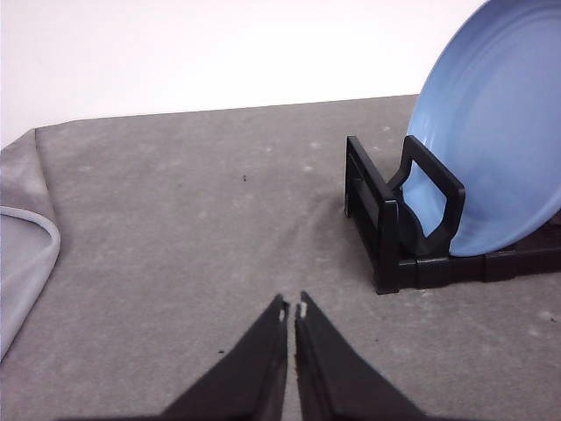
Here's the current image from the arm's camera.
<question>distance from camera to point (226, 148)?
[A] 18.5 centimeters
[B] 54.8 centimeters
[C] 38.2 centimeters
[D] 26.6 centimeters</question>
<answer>[B]</answer>
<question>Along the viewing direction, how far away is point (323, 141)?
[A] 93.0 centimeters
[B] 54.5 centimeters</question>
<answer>[B]</answer>
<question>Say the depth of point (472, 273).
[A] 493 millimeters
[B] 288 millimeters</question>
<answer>[B]</answer>
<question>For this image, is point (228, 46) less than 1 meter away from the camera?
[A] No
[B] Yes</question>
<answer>[B]</answer>
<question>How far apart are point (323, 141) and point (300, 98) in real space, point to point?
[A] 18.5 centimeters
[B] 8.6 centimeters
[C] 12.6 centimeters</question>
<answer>[A]</answer>
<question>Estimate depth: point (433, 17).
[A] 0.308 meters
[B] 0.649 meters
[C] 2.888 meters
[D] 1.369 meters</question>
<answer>[B]</answer>
